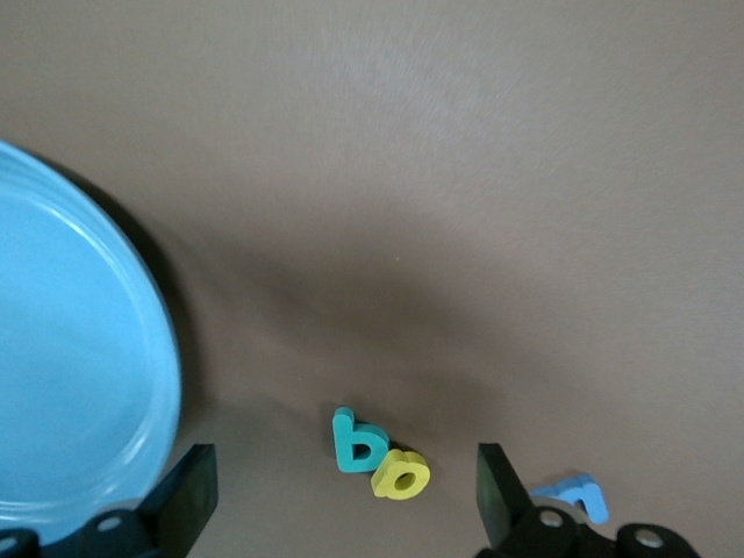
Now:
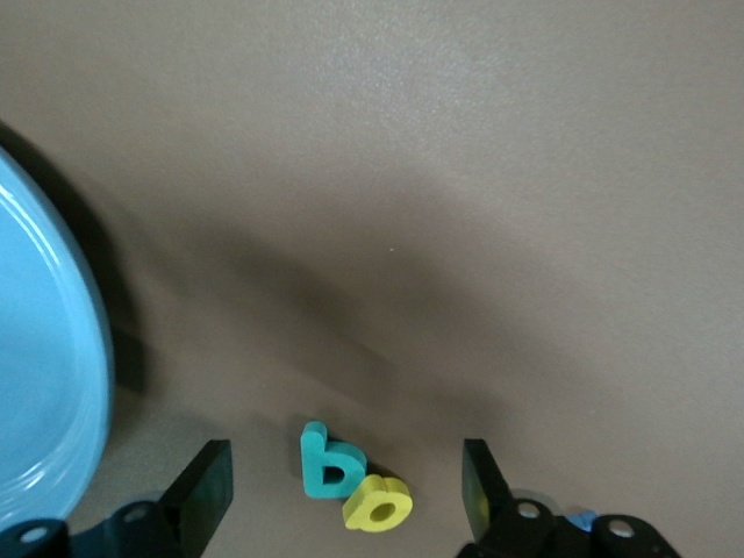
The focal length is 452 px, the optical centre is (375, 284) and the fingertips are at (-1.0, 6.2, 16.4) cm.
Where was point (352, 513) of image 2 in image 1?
[379, 482]
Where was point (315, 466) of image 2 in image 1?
[346, 445]
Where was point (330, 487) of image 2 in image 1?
[360, 462]
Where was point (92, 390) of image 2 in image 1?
[162, 388]
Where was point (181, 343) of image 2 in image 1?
[231, 346]
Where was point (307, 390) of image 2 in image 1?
[335, 381]
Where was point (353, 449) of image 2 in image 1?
[377, 429]
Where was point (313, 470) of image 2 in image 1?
[344, 448]
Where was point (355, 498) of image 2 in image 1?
[380, 469]
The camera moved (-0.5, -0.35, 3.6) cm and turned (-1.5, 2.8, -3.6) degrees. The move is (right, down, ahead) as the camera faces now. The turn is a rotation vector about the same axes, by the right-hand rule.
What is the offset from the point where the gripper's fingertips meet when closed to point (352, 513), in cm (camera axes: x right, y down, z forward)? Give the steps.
Match in image 1: (379, 482)
Lens distortion: small
With the camera's turn undone = (379, 482) rotated by (1.5, -2.8, 3.6) degrees = (345, 467)
Shift in y = 467 - 513 = -46 px
Pixels from centre = 467 - 284 = 183 px
Depth = (focal length * move down - pixels from centre * move ahead) / shift = (452 * (-0.35) - 183 * 3.6) / (-46) = (-158.2 - 658.8) / (-46) = -817 / (-46) = 17.8 cm
Right of the camera = (x - centre x) * depth / focal length = (352 - 375) * 17.8 / 452 = -0.9 cm
Down from the camera = (y - centre y) * depth / focal length = (513 - 284) * 17.8 / 452 = 9.0 cm
Offset = (right, down, depth) - fingertips = (-0.9, 9.0, 17.8) - (-1.0, 6.2, 16.4) = (0.1, 2.8, 1.4) cm
Between the fingers? no
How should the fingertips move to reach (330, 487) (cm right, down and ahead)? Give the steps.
Match in image 1: (360, 462)
Lens distortion: small
With the camera's turn undone = (360, 462) rotated by (1.5, -2.8, 3.6) degrees = (327, 447)
Shift in y = 447 - 487 = -40 px
Pixels from centre = 447 - 284 = 163 px
Depth = (focal length * move down - pixels from centre * move ahead) / shift = (452 * (-0.35) - 163 * 3.6) / (-40) = (-158.2 - 586.8) / (-40) = -745 / (-40) = 18.6 cm
Right of the camera = (x - centre x) * depth / focal length = (330 - 375) * 18.6 / 452 = -1.9 cm
Down from the camera = (y - centre y) * depth / focal length = (487 - 284) * 18.6 / 452 = 8.4 cm
Offset = (right, down, depth) - fingertips = (-1.9, 8.4, 18.6) - (-1.0, 6.2, 16.4) = (-0.9, 2.2, 2.2) cm
Between the fingers? no
